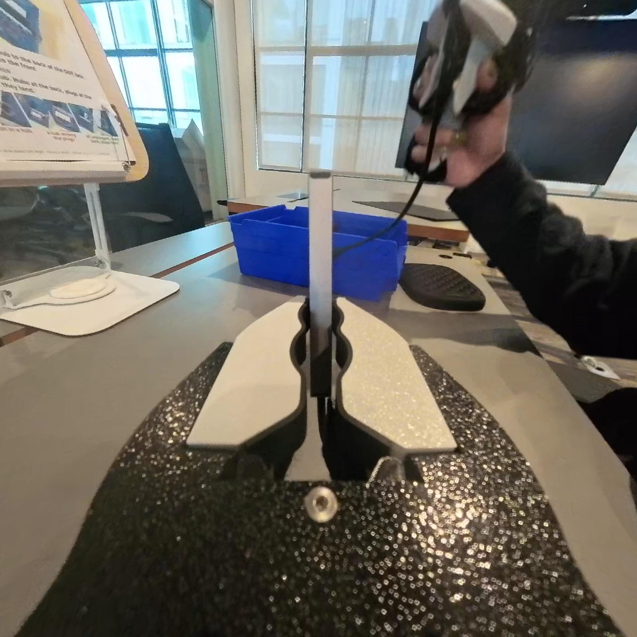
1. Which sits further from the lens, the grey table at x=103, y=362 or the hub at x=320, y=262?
the grey table
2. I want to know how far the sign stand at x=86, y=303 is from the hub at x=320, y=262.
40.1 centimeters
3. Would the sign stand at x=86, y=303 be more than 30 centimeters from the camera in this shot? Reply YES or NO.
YES
